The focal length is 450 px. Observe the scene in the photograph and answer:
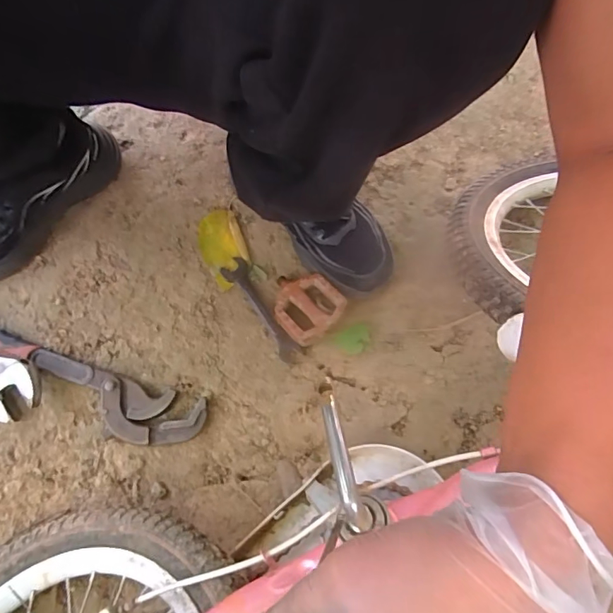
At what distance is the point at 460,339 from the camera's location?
0.558m

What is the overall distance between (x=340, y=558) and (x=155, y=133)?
0.634 meters

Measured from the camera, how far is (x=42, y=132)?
47.3 cm

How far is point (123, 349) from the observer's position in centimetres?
54.3

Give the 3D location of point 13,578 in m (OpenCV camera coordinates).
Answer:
(-0.275, 0.255, 0.422)

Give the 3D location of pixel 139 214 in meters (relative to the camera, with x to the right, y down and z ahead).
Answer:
(-0.224, -0.124, 0.605)

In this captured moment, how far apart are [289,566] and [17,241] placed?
48.7cm

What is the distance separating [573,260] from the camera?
21.0 centimetres

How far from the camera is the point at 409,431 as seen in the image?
0.519 metres

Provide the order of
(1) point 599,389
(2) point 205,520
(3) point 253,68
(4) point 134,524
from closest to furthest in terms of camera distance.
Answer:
(1) point 599,389 → (3) point 253,68 → (4) point 134,524 → (2) point 205,520

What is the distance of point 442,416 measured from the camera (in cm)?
52.2

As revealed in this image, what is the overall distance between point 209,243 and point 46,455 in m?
0.311

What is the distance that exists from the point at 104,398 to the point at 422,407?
14.21 inches

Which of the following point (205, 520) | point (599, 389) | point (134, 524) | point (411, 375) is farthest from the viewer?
point (411, 375)

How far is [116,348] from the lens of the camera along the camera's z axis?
0.543 meters

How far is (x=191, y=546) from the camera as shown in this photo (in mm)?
391

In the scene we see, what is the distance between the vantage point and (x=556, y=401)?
7.18 inches

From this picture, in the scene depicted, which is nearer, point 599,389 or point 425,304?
point 599,389

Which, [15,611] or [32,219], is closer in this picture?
[15,611]

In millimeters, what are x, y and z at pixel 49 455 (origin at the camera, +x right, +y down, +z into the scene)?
(-286, 166, 502)

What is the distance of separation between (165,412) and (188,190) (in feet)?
0.991

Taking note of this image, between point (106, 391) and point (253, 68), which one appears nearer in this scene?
point (253, 68)

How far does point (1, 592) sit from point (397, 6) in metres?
0.561
